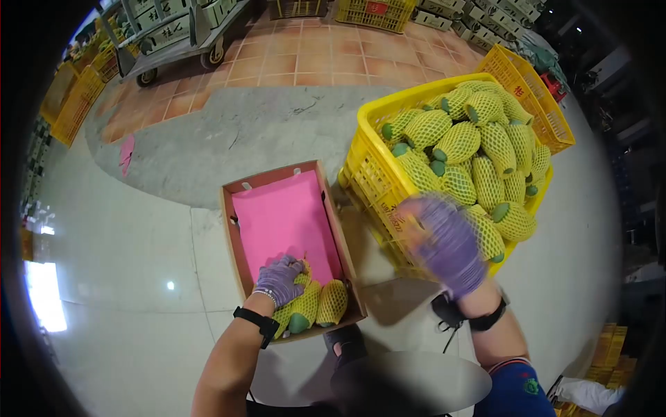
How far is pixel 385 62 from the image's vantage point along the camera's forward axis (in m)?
0.797

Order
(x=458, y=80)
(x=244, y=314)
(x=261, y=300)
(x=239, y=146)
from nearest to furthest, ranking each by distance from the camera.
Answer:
(x=244, y=314), (x=261, y=300), (x=458, y=80), (x=239, y=146)

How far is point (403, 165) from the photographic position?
356mm

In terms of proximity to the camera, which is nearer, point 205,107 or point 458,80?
point 458,80

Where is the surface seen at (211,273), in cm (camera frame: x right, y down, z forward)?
(-40.7, 17.1, 53.2)

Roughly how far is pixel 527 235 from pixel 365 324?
1.643 ft

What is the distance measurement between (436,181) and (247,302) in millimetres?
414

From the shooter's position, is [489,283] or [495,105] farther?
[495,105]

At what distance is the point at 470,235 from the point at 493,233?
194 mm

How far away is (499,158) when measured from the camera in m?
0.336

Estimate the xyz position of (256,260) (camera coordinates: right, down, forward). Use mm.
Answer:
(-251, 120, 545)

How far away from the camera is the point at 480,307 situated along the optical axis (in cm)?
21.0

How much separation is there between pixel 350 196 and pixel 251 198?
0.283 m

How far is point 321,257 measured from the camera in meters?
0.570

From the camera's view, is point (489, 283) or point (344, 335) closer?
point (489, 283)

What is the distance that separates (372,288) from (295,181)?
0.384 m

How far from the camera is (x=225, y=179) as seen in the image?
586mm

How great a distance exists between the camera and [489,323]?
205 millimetres

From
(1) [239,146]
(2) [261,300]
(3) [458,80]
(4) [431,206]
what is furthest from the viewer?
(1) [239,146]

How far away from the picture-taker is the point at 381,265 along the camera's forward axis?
1.985ft

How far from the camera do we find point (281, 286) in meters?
0.396

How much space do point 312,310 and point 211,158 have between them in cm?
56.7

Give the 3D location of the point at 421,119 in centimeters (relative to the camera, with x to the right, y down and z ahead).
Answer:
(15.0, -19.8, 38.3)
